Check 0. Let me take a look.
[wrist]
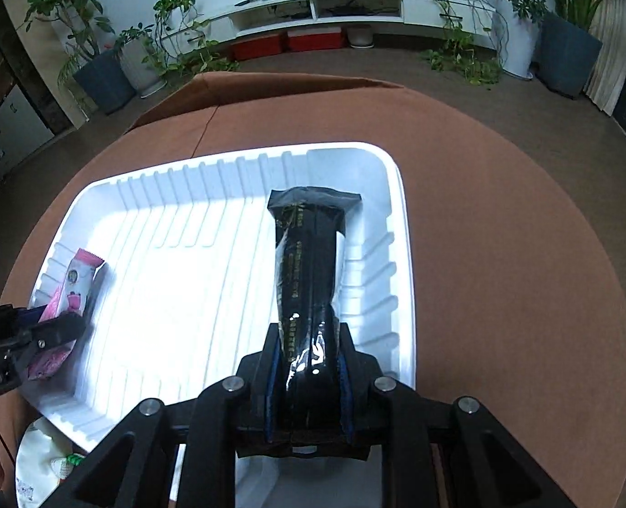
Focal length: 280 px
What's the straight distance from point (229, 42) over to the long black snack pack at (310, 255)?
roughly 185.9 cm
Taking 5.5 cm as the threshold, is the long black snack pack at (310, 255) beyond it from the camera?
yes
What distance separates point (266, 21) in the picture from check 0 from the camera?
roughly 125.8 cm
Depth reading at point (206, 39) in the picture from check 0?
roughly 124.0 cm
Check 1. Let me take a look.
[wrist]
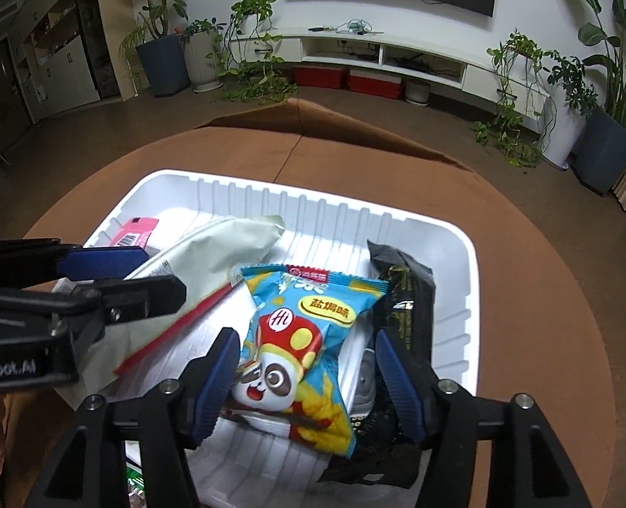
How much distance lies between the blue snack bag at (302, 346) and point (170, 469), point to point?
roughly 8.1 cm
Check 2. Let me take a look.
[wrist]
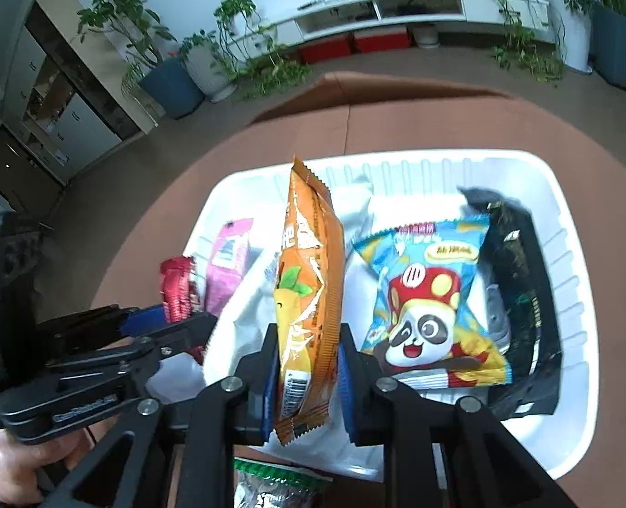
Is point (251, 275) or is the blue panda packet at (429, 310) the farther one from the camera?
point (251, 275)
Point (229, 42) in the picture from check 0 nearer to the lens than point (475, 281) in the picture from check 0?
no
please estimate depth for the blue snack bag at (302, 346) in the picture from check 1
roughly 11.6 cm
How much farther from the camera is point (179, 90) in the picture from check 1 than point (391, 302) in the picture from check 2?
166.0 cm
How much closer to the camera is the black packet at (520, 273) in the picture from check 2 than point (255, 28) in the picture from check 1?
125.6 cm
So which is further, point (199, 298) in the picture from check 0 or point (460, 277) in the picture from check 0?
point (199, 298) in the picture from check 0
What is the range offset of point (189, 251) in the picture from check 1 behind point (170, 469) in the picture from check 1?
roughly 11.1 cm
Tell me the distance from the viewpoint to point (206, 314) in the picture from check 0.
roughly 15.6 cm
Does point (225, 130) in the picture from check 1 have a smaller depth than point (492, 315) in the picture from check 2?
no
